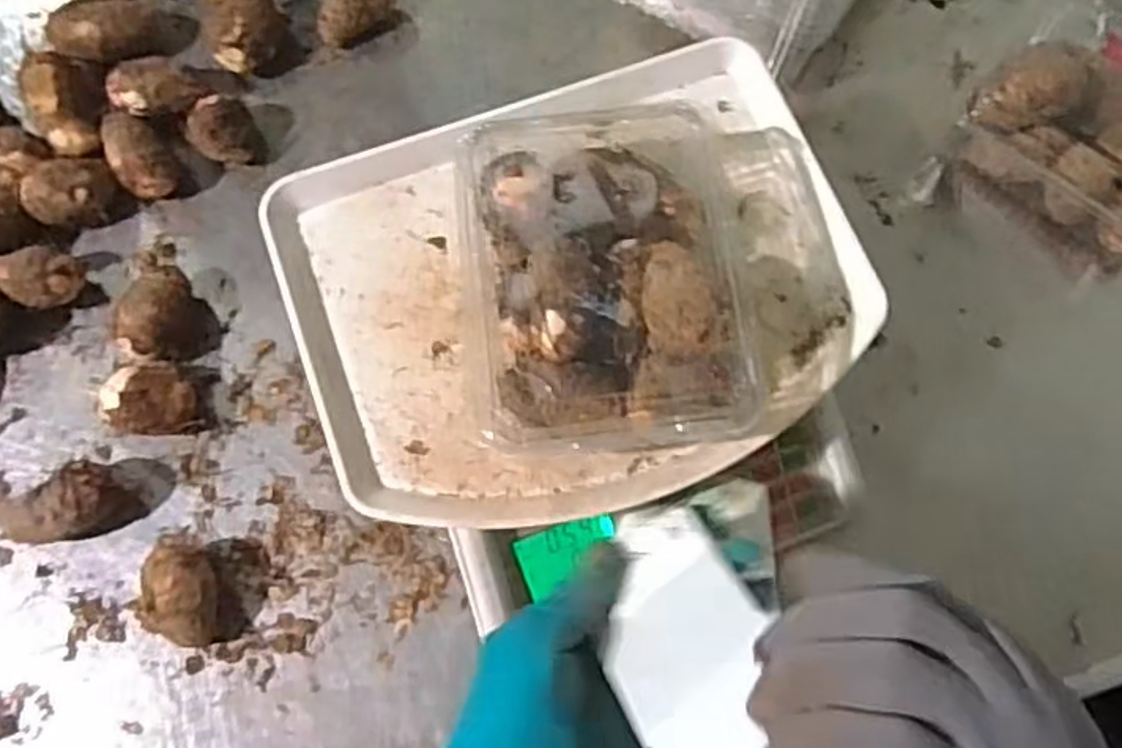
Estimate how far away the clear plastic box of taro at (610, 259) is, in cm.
43.4
